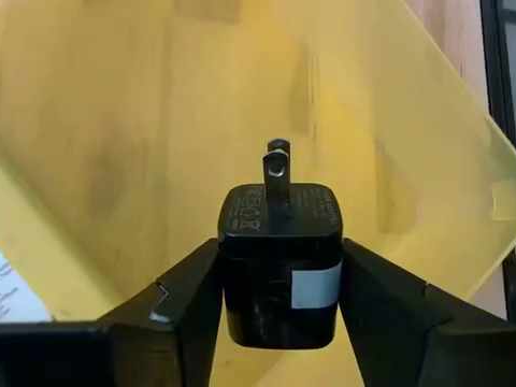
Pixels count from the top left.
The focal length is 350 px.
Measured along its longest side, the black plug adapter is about 5.9 centimeters.
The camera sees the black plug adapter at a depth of 8.9 centimeters.
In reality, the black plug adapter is 3.1 centimeters wide.
